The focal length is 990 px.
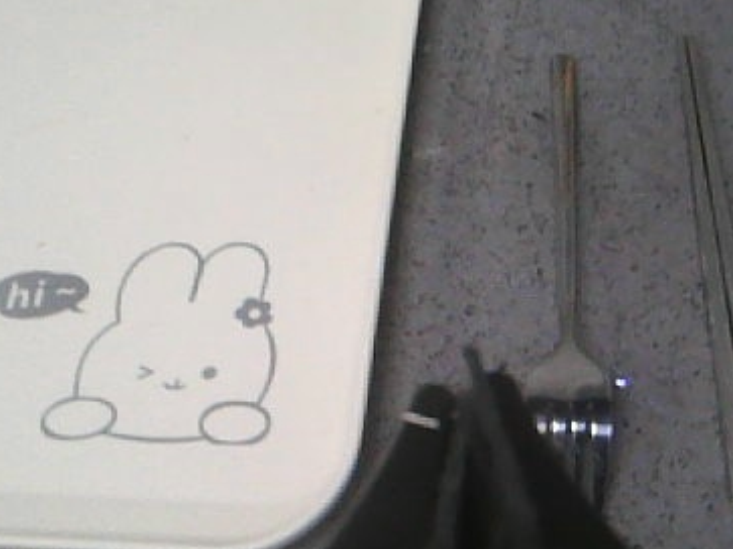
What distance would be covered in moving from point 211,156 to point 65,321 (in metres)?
0.08

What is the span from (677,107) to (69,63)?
0.24 metres

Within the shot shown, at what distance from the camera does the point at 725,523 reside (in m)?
0.27

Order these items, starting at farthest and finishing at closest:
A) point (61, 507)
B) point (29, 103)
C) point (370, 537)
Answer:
1. point (29, 103)
2. point (61, 507)
3. point (370, 537)

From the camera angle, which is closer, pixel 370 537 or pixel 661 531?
pixel 370 537

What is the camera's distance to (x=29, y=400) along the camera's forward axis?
315mm

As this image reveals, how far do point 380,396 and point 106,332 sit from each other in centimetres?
9.1

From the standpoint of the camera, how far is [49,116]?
1.257ft

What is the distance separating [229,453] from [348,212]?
90 millimetres

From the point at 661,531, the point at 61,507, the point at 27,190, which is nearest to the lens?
the point at 661,531

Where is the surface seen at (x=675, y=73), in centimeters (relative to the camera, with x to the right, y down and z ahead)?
(11.6, -7.5, 36.1)

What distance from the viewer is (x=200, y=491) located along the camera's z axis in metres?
0.29

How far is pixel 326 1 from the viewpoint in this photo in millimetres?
404

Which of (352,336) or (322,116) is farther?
(322,116)

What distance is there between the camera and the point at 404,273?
12.82 inches

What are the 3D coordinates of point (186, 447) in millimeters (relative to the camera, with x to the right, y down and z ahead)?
(-51, 49, 300)

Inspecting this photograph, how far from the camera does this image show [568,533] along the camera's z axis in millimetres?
82

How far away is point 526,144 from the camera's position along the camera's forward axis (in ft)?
1.15

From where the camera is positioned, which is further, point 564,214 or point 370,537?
point 564,214

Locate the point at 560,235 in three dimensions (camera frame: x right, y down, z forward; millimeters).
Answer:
(64, -13, 327)

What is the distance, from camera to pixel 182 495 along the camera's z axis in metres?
0.29

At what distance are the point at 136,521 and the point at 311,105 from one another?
0.525 ft

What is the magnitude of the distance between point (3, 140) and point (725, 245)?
0.26m
